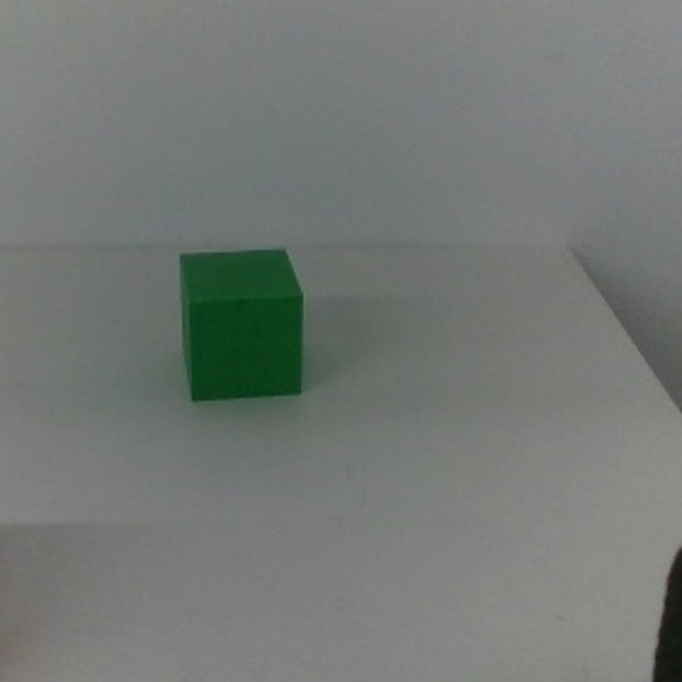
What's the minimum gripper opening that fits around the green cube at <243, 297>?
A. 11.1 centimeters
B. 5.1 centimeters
B
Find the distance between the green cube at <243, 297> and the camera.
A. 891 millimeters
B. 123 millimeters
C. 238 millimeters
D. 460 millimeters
D
